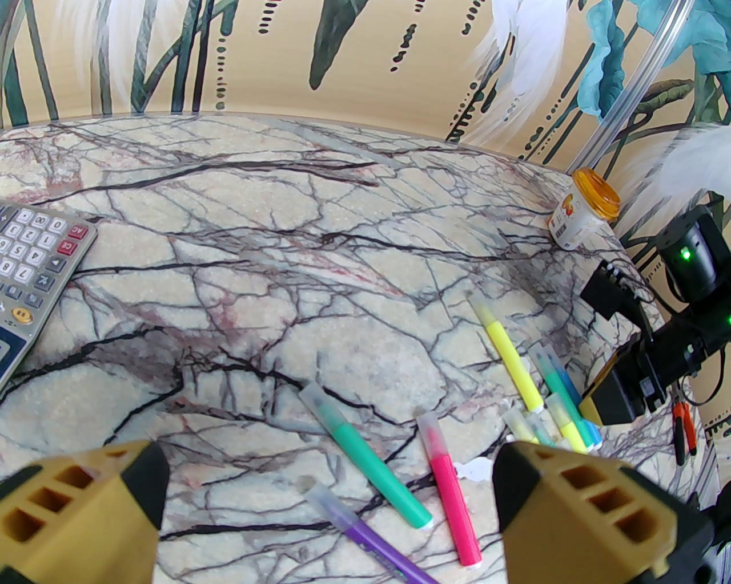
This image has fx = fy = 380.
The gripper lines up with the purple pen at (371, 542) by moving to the right.
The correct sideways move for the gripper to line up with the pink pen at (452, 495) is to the right.
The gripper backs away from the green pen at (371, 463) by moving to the left.
